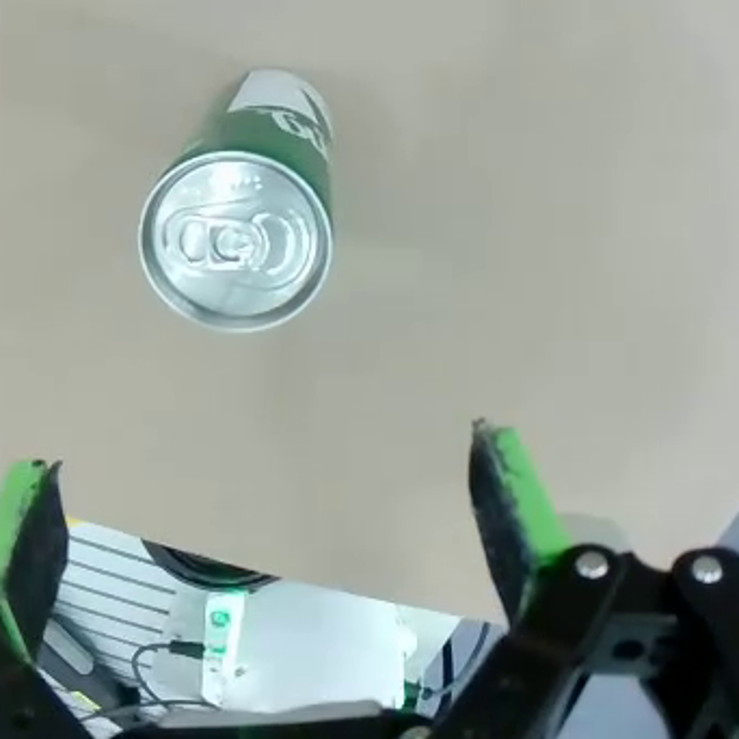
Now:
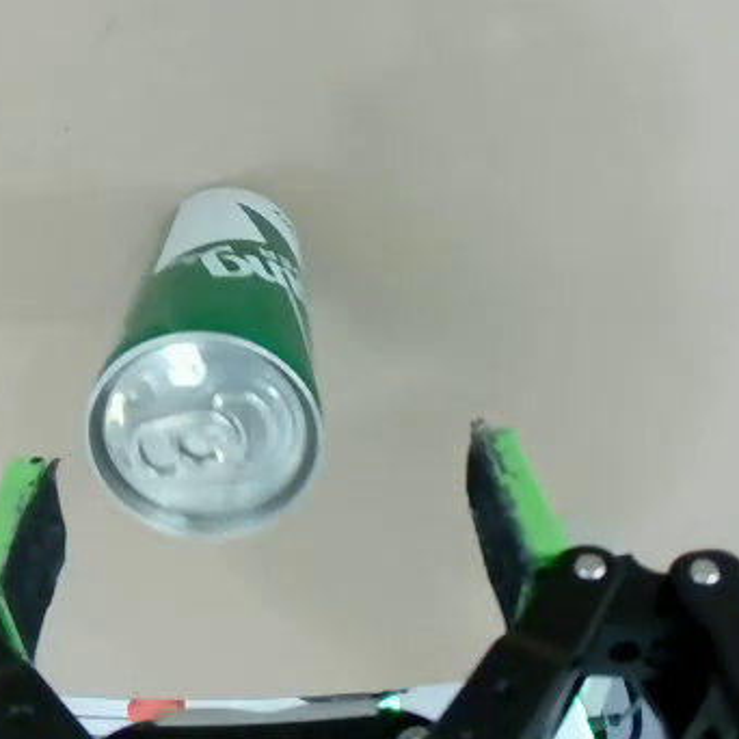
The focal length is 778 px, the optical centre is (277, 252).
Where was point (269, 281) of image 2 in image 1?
[317, 150]
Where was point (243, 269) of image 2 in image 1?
[301, 132]
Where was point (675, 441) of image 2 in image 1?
[571, 439]
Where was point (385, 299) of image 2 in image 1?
[381, 217]
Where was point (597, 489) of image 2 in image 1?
hidden
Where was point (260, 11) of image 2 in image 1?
out of view
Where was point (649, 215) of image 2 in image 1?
[620, 235]
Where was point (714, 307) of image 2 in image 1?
[645, 336]
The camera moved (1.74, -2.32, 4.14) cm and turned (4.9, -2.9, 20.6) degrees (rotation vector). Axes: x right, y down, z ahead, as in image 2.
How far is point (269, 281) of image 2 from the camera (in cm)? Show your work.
Match in image 1: (317, 150)
Lens distortion: small
Without the rotation = (317, 150) rotated by (-4.9, 2.9, -20.6) degrees = (329, 201)
Shift in y = 201 - 281 = -80 px
Pixels from centre = 201 - 252 = -51 px
Depth = (focal length * move down - pixels from centre * move ahead) / shift = (778 * (-2.32) - (-51) * 4.14) / (-80) = (-1804.96 - (-211.14)) / (-80) = -1593.82 / (-80) = 19.9 cm
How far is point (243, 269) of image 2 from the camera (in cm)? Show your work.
Match in image 1: (301, 132)
Lens distortion: small
Without the rotation = (301, 132) rotated by (-4.9, 2.9, -20.6) degrees = (308, 190)
Shift in y = 190 - 269 = -79 px
Pixels from centre = 190 - 252 = -62 px
Depth = (focal length * move down - pixels from centre * move ahead) / shift = (778 * (-2.32) - (-62) * 4.14) / (-79) = (-1804.96 - (-256.68)) / (-79) = -1548.28 / (-79) = 19.6 cm
